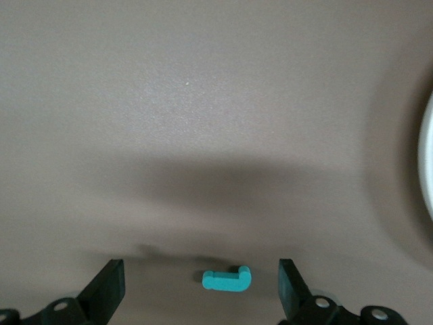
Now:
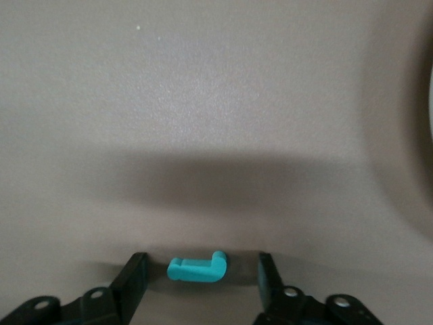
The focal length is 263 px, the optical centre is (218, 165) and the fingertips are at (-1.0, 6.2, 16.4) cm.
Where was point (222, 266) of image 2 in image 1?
[247, 278]
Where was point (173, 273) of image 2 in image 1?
[207, 283]
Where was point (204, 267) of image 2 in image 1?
[233, 279]
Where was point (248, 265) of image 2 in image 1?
[266, 270]
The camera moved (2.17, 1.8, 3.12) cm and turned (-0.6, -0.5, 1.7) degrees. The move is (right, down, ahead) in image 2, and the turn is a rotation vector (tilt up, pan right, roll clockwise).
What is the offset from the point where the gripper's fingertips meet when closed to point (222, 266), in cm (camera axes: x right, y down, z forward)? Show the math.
Same point in image 1: (247, 278)
Lens distortion: small
Without the rotation = (247, 278) rotated by (0.6, 0.5, -1.7) degrees = (252, 274)
Parallax in x = 252 − 222 = 30 px
Pixels from centre = 252 − 218 = 34 px
Depth = (focal length × move right − pixels from centre × move ahead) ÷ parallax = (263 × 2.17 − 34 × 3.12) ÷ 30 = (570.71 − 106.08) ÷ 30 = 464.63 ÷ 30 = 15.5 cm
Right of the camera = (x − centre x) × depth ÷ focal length = (222 − 218) × 15.5 ÷ 263 = 0.2 cm
Down from the camera = (y − centre y) × depth ÷ focal length = (266 − 165) × 15.5 ÷ 263 = 6.0 cm
Offset = (right, down, depth) − fingertips = (0.2, 6.0, 15.5) − (-1.0, 6.2, 16.4) = (1.2, -0.2, -0.9) cm
Would the fingertips close on that exact spot? yes
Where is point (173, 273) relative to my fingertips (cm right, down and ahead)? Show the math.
Same point in image 1: (207, 283)
Lens distortion: small
Without the rotation = (207, 283) rotated by (0.6, 0.5, -1.7) degrees = (213, 280)
Parallax in x = 213 − 173 = 40 px
Pixels from centre = 213 − 218 = -5 px
Depth = (focal length × move right − pixels from centre × move ahead) ÷ parallax = (263 × 2.17 − (-5) × 3.12) ÷ 40 = (570.71 − (-15.6)) ÷ 40 = 586.31 ÷ 40 = 14.7 cm
Right of the camera = (x − centre x) × depth ÷ focal length = (173 − 218) × 14.7 ÷ 263 = -2.5 cm
Down from the camera = (y − centre y) × depth ÷ focal length = (273 − 165) × 14.7 ÷ 263 = 6.0 cm
Offset = (right, down, depth) − fingertips = (-2.5, 6.0, 14.7) − (-1.0, 6.2, 16.4) = (-1.5, -0.2, -1.7) cm
Would the fingertips close on that exact spot? yes
